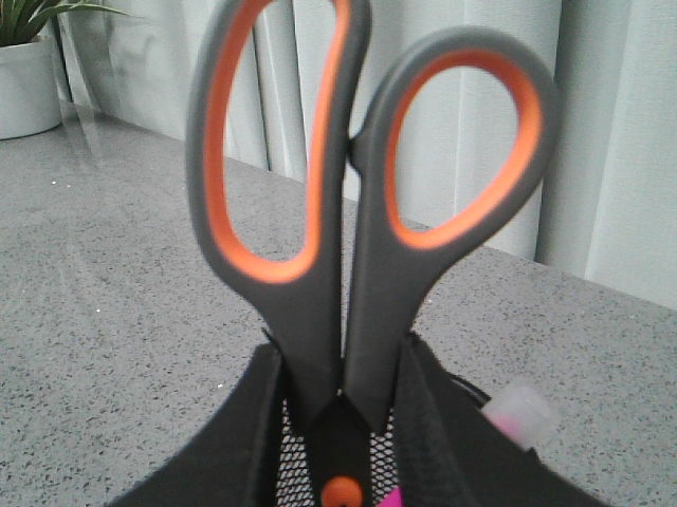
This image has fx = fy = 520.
Tell me the distance from the camera to the point at (313, 477).
(A) 13 cm
(B) 23 cm
Answer:
(A)
Tell me the distance from the camera to the point at (133, 410).
(A) 14 cm
(B) 29 cm
(C) 20 cm
(D) 41 cm
Answer:
(B)
Tell me the distance from the camera to the point at (572, 261).
(A) 6 cm
(B) 22 cm
(C) 11 cm
(D) 42 cm
Answer:
(D)
Tell me the distance from the camera to the point at (613, 93).
(A) 99 cm
(B) 60 cm
(C) 36 cm
Answer:
(C)
Tell me the distance from the camera to the point at (588, 401).
(A) 29 cm
(B) 14 cm
Answer:
(A)
Tell me the distance from the camera to the point at (99, 160).
(A) 70 cm
(B) 189 cm
(C) 115 cm
(D) 312 cm
Answer:
(A)
How far is the point at (317, 315) away from the point at (313, 477)?
(A) 4 cm
(B) 2 cm
(C) 1 cm
Answer:
(A)
